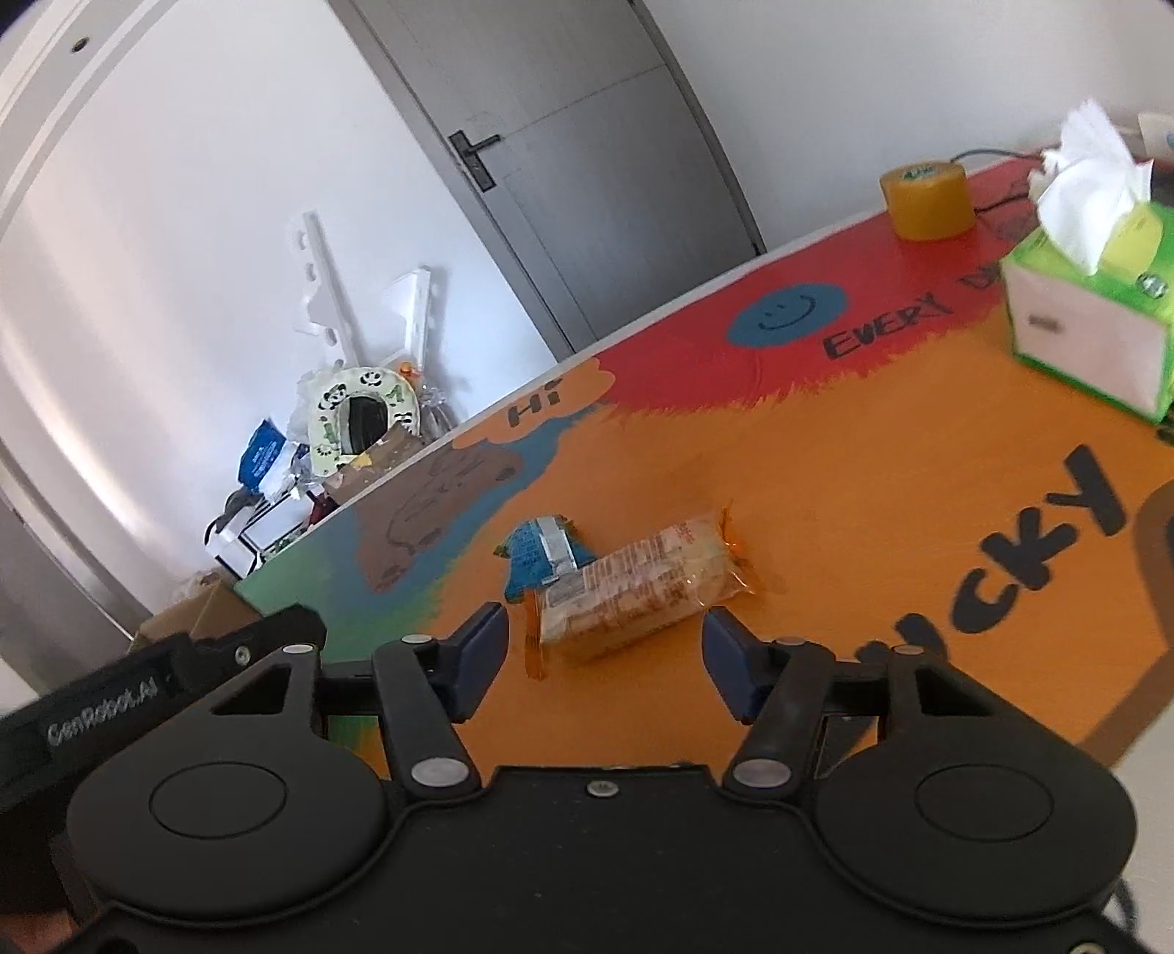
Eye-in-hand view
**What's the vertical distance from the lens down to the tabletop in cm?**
17.9

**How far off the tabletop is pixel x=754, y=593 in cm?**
0.0

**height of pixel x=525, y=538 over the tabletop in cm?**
3.1

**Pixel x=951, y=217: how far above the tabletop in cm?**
1.6

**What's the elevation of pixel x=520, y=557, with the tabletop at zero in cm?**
2.9

